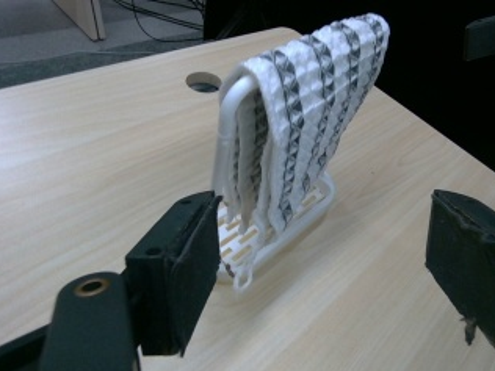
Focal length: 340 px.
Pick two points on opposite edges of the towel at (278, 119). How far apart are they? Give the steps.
Physical size: about 13.8 cm
Edges: (227, 211), (332, 22)
Size in pixels = sqrt((332 - 227)^2 + (211 - 22)^2) = 216 px
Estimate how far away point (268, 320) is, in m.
0.282
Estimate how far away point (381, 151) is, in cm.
46.4
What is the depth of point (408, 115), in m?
0.536
